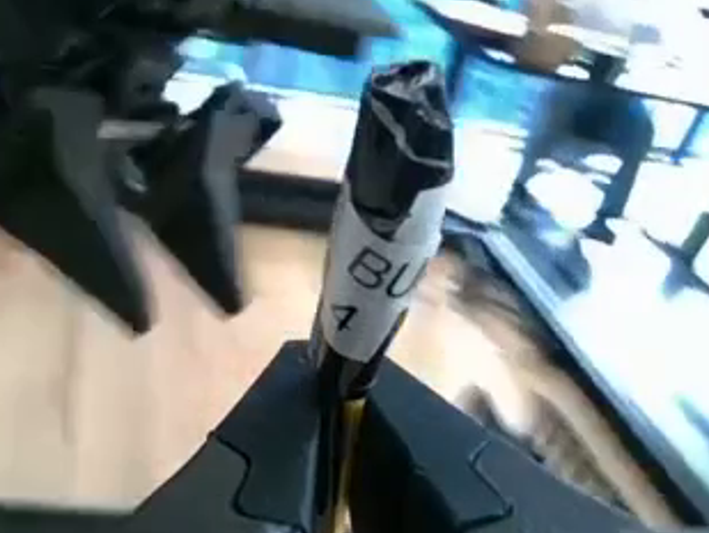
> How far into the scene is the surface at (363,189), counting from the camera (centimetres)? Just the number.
7.5
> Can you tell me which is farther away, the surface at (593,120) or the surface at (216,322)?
surface at (593,120)
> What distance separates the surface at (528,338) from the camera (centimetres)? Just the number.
60.9
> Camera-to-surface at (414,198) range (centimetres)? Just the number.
7.3
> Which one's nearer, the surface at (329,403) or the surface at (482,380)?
surface at (329,403)
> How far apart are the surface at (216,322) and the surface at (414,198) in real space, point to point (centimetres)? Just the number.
44.6
